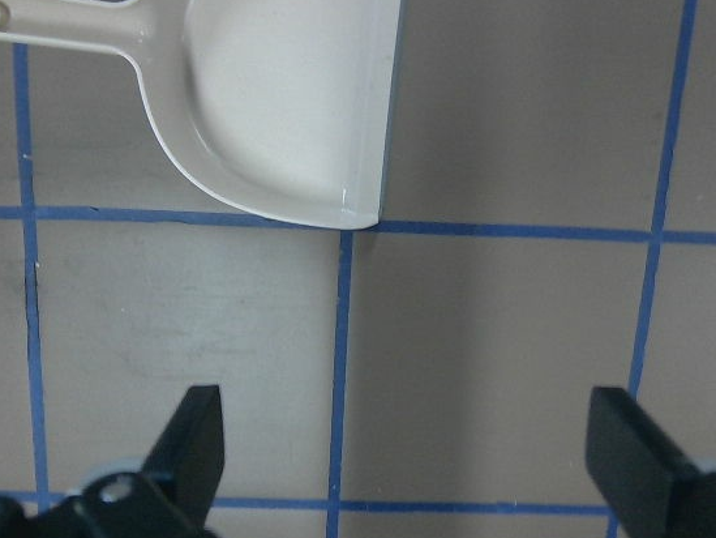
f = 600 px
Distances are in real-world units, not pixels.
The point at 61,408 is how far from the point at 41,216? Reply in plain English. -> They're about 14.6cm apart.
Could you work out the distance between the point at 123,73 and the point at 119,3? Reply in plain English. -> About 5.0cm apart.
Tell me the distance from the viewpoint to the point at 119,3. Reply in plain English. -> Approximately 43.2cm.
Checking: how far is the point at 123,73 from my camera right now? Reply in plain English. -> Somewhere near 43.7cm.
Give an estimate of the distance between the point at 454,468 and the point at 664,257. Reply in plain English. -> Close to 23.6cm.
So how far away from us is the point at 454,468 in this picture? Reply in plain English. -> Maybe 48.5cm.
